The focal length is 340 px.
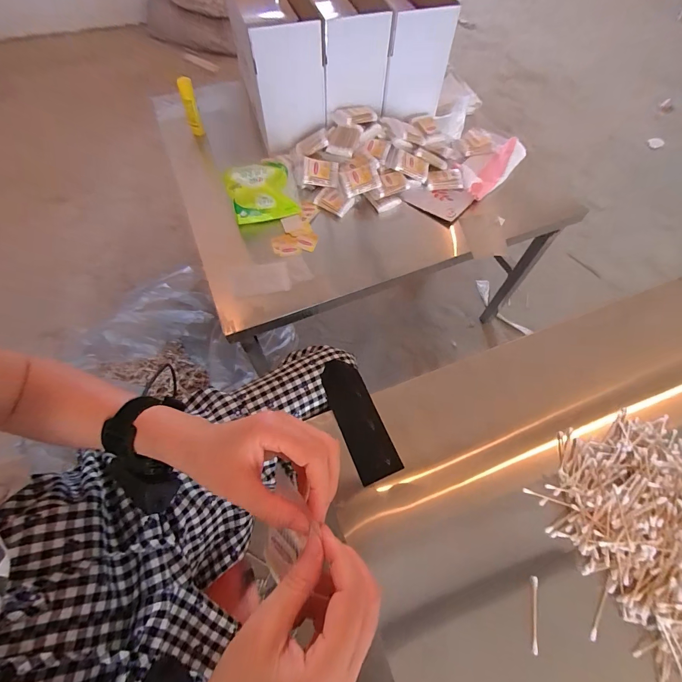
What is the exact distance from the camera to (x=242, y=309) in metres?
0.59

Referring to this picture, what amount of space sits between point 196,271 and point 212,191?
352 millimetres

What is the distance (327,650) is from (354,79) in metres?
0.96

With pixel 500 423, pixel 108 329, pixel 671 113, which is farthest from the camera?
pixel 671 113

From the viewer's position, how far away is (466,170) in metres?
0.75

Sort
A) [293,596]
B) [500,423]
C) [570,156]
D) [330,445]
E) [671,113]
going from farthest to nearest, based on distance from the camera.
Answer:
1. [671,113]
2. [570,156]
3. [500,423]
4. [330,445]
5. [293,596]

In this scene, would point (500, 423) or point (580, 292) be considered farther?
point (580, 292)

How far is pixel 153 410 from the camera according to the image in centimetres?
29.8

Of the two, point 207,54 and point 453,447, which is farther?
point 207,54

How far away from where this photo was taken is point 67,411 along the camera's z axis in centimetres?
30.8

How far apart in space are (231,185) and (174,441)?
55.4cm

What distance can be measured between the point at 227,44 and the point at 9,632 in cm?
262.6

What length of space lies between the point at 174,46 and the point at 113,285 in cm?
184.5

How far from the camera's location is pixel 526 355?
68.4cm

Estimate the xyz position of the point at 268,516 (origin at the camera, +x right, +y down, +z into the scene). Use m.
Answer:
(-0.050, 0.120, 0.235)

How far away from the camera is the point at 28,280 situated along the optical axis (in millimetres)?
1333

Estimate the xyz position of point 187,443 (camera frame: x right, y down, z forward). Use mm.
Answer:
(-122, 81, 272)

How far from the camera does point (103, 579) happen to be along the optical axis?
1.035ft

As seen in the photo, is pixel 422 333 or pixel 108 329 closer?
pixel 108 329

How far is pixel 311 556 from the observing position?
0.22 m

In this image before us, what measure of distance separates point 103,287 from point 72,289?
0.13 m

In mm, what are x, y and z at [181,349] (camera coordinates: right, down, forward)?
(-452, 24, 971)

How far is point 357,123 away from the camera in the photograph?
0.73 m
